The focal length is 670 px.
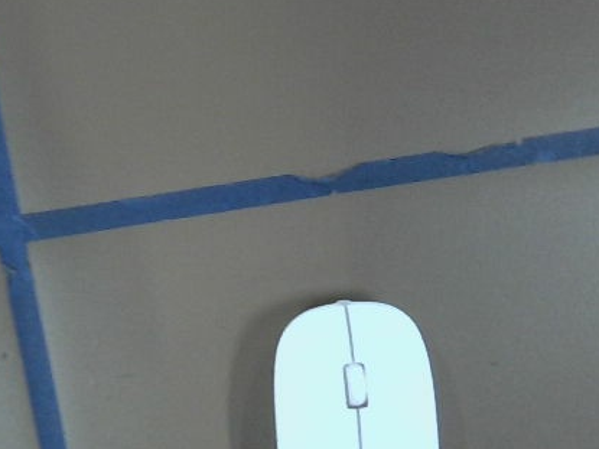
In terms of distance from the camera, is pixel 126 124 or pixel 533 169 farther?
pixel 533 169

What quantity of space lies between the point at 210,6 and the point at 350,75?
0.05 metres

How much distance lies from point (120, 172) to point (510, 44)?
14.4cm

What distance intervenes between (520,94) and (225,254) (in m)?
0.12

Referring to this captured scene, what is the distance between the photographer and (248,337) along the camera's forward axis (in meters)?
0.24

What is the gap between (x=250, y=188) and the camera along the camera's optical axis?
0.24 meters

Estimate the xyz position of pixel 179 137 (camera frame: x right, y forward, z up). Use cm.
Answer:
(-4.1, 23.1, 3.0)

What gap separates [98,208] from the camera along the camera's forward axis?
231 millimetres

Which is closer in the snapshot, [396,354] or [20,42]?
[20,42]

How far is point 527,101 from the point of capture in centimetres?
24.6

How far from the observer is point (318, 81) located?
235mm

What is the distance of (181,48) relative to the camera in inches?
8.96

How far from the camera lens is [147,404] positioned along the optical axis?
241 millimetres

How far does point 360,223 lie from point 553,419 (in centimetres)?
10.9

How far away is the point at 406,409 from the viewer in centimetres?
25.2

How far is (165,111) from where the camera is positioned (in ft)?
0.75

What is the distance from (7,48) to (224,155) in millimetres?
80

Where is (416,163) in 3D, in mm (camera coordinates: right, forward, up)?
(42, 243, 22)

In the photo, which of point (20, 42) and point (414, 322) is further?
point (414, 322)

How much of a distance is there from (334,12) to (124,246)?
4.27 inches

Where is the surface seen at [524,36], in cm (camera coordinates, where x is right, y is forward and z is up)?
(7.9, 24.4, 6.6)
